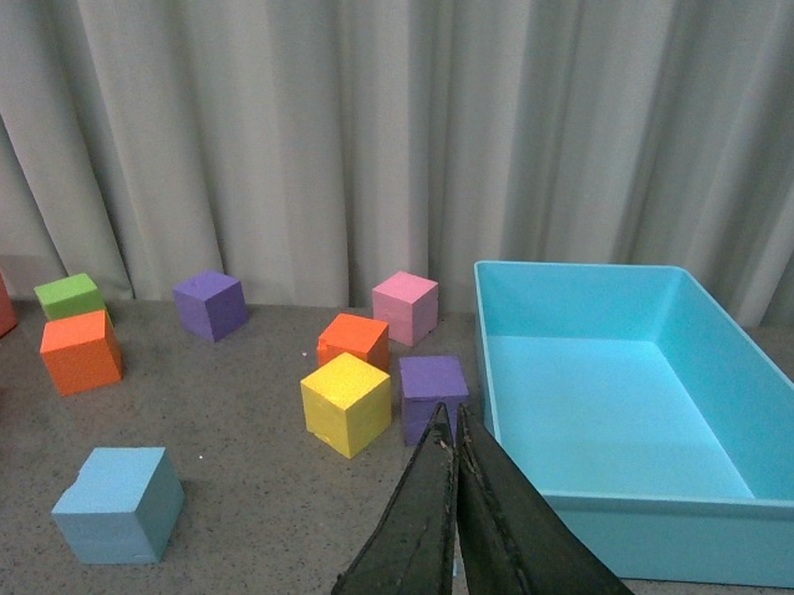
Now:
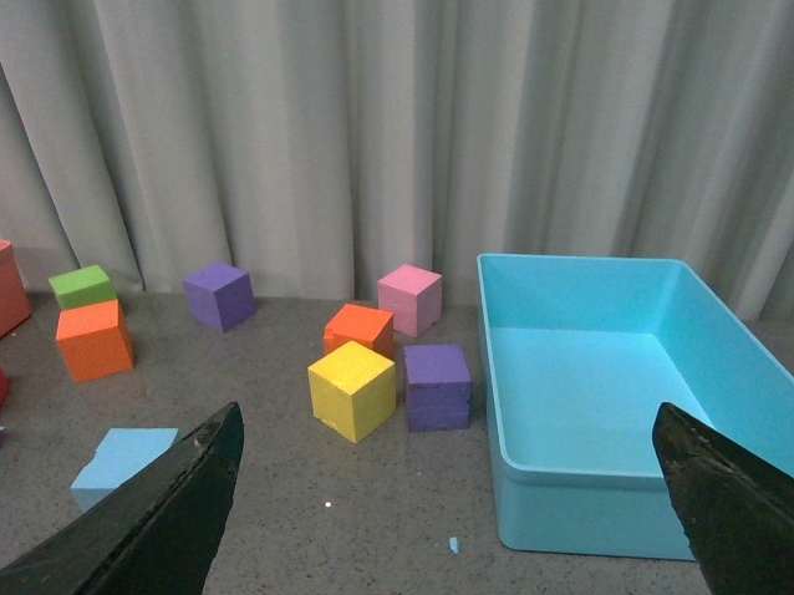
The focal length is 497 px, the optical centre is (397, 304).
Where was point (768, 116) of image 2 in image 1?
[769, 120]
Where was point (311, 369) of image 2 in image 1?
[304, 382]
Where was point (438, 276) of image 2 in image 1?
[434, 284]
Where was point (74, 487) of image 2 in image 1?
[55, 511]
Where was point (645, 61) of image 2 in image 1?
[644, 64]
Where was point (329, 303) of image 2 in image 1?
[322, 310]
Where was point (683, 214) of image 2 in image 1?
[683, 219]
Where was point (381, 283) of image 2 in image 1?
[376, 291]
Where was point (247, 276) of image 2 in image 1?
[238, 285]
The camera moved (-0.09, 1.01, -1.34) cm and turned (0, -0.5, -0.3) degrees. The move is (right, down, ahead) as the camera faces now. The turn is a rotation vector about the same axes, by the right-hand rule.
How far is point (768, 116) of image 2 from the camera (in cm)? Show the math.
Match in image 1: (769, 120)
Lens distortion: small
With the camera's turn undone = (769, 120) rotated by (0, 0.5, 0.3) degrees = (777, 121)
Shift in x = 777 − 768 = 9 px, too small to triangulate
Estimated depth ≈ 57.1 cm
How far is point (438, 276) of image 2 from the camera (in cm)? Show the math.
Match in image 1: (434, 284)
Lens distortion: small
With the camera's turn undone = (434, 284) rotated by (0, 0.5, 0.3) degrees = (438, 284)
Shift in y = 284 − 276 = 8 px, too small to triangulate
Estimated depth ≈ 63.2 cm
